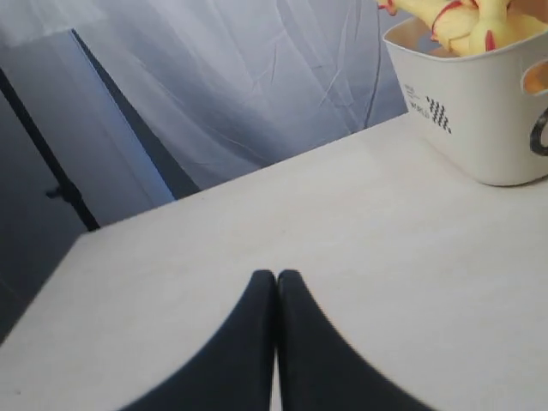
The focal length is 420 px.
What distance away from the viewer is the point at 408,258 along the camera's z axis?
1.325ft

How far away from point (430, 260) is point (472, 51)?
0.643 ft

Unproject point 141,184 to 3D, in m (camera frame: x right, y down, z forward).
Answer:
(-0.347, -0.054, 1.105)

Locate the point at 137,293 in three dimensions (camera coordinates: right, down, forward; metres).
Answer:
(-0.169, 0.109, 0.532)

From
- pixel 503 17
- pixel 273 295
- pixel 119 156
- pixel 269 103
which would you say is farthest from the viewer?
pixel 119 156

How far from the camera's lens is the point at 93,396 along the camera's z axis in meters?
0.407

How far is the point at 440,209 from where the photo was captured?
44.4 cm

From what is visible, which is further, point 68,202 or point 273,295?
point 68,202

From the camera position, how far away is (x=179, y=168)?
1006mm

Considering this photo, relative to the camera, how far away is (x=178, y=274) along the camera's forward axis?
53.5 centimetres

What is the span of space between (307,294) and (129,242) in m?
0.616

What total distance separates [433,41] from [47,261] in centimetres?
102.7

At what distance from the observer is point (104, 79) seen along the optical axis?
0.864m

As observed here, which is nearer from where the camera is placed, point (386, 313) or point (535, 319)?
point (535, 319)

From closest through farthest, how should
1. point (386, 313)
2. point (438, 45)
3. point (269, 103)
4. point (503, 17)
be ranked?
point (386, 313) → point (503, 17) → point (438, 45) → point (269, 103)

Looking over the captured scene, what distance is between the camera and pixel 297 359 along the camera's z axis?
7.5 centimetres

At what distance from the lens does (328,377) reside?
0.069 m

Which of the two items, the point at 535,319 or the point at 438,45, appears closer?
the point at 535,319

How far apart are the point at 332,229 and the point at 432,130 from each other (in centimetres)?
17.1

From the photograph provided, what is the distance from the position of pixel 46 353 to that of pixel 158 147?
22.17 inches

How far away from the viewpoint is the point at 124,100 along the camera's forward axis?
0.903 metres

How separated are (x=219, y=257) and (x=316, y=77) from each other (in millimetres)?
428

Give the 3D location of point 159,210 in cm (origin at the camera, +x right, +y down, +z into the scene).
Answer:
(-19.7, 0.9, 73.2)
